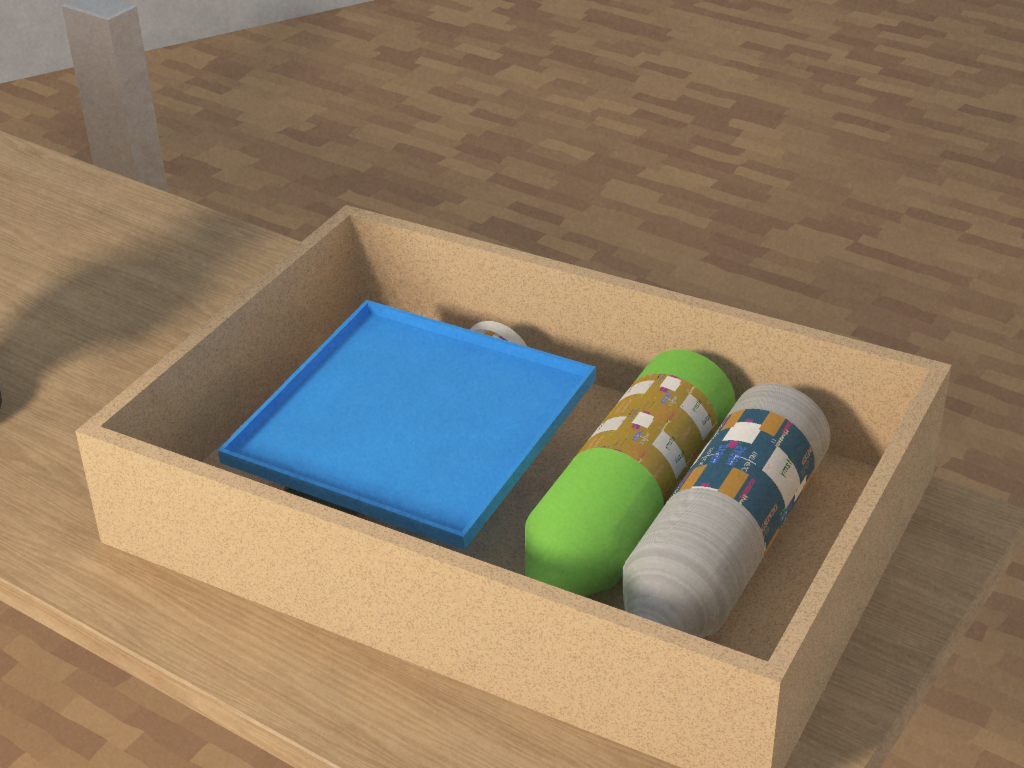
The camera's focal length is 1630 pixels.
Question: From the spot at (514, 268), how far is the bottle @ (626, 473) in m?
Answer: 0.29 m

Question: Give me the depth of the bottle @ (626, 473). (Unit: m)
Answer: 1.30 m

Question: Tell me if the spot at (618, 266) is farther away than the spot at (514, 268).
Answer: yes

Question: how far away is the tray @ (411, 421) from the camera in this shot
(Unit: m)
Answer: 1.39 m

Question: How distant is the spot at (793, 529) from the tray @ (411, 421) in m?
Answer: 0.34 m

